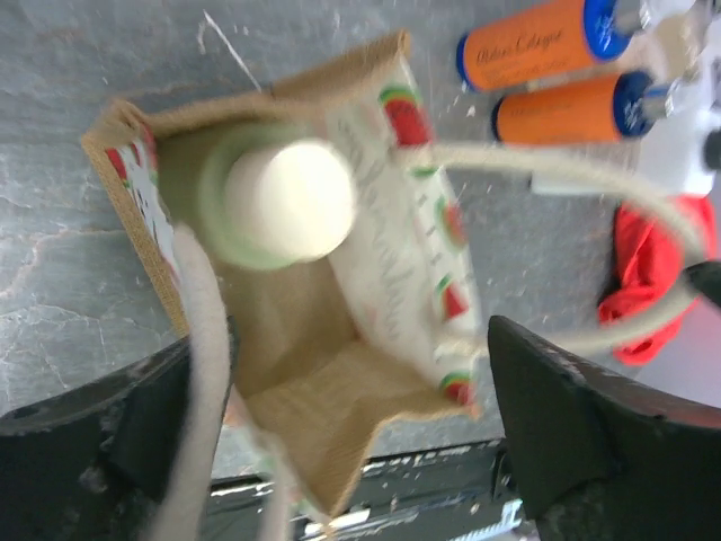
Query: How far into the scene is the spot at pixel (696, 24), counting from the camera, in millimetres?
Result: About 345mm
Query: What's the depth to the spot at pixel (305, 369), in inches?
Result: About 12.9in
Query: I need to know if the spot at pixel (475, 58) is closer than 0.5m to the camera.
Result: Yes
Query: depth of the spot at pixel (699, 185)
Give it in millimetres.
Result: About 374mm
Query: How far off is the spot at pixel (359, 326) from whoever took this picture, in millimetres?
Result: About 335mm
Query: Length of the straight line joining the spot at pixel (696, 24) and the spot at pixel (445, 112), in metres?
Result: About 0.205m
